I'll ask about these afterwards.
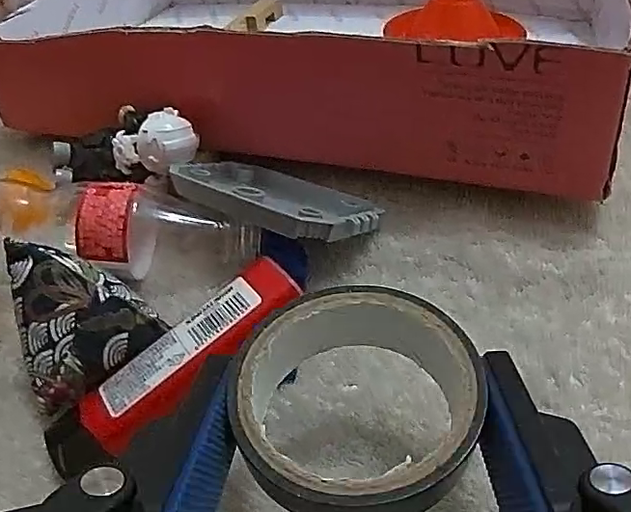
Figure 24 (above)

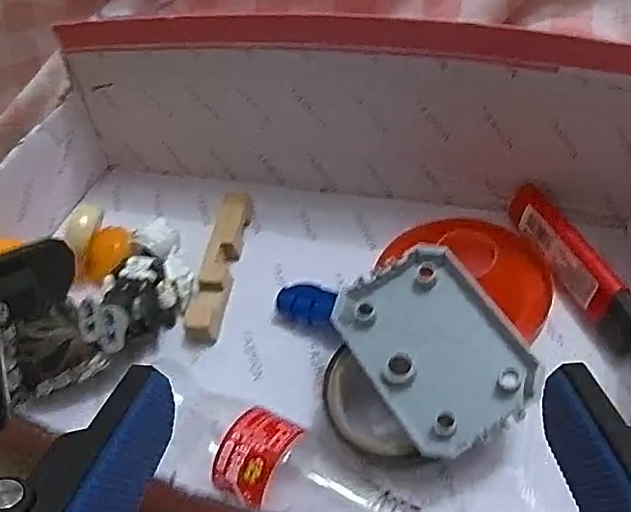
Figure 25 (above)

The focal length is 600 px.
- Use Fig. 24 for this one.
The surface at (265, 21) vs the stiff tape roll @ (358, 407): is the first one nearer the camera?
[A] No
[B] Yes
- A
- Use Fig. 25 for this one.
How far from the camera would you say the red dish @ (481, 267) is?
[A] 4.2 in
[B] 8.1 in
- B
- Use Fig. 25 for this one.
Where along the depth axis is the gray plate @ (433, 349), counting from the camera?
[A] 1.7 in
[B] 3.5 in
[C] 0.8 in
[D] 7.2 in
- D
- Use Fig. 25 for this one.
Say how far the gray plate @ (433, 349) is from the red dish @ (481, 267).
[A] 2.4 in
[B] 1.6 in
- B
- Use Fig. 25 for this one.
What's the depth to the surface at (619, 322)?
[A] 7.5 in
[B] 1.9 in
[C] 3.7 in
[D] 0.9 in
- A
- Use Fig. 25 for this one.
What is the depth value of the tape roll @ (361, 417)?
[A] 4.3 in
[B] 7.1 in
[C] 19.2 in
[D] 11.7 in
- B
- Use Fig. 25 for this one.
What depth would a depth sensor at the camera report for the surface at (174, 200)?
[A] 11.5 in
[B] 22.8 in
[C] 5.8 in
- A
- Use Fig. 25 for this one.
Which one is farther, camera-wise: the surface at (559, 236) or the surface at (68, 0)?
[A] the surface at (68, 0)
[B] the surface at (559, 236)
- A
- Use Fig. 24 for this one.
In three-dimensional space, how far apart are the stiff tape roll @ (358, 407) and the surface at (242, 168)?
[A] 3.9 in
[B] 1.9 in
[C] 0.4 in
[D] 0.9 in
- A
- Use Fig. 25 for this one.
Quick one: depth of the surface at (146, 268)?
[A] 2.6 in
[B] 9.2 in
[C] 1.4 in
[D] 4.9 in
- B
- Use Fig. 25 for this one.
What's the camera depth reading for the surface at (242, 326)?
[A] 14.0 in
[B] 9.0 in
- B
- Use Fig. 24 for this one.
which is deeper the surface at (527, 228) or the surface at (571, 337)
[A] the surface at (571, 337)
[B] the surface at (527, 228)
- B
